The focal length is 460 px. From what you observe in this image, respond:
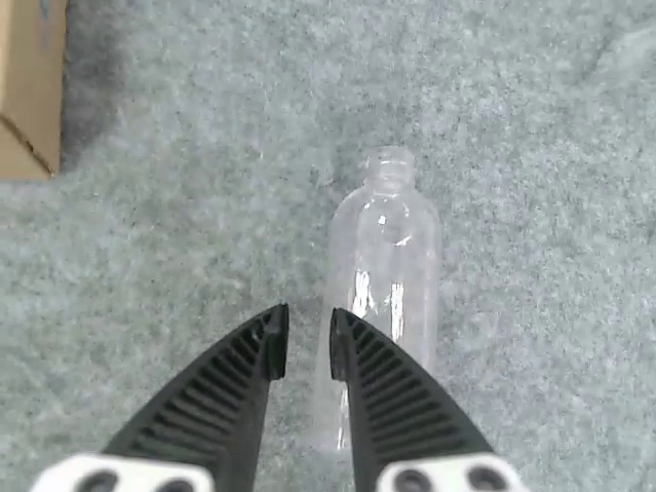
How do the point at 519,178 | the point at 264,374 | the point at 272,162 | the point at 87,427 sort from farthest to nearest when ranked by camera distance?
1. the point at 519,178
2. the point at 272,162
3. the point at 87,427
4. the point at 264,374

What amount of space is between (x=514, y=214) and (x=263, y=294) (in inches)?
4.94

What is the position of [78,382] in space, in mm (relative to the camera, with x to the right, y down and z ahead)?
(-83, 46, 157)

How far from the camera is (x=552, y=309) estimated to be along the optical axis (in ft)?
0.702

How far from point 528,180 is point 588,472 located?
0.136 metres

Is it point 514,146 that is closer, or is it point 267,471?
point 267,471

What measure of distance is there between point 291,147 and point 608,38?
0.209 metres

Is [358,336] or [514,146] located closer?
[358,336]

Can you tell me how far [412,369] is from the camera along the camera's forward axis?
10.6 cm

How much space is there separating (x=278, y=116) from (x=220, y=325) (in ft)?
0.300

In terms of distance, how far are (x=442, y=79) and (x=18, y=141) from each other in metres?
0.182

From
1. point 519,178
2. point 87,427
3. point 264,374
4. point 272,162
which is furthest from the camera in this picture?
point 519,178

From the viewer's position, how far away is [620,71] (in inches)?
10.36

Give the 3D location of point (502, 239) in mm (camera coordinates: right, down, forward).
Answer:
(81, -3, 214)

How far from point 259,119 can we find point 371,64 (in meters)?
0.064

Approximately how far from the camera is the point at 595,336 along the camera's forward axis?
0.217 m

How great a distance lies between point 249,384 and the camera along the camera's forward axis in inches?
4.04

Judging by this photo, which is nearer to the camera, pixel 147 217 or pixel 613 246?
pixel 147 217

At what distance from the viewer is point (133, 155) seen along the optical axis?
17.9cm

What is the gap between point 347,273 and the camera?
0.619ft

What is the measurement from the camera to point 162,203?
0.583ft

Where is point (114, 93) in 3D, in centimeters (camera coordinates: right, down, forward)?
(-8.3, -5.9, 18.3)

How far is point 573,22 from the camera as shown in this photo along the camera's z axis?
26.4 cm
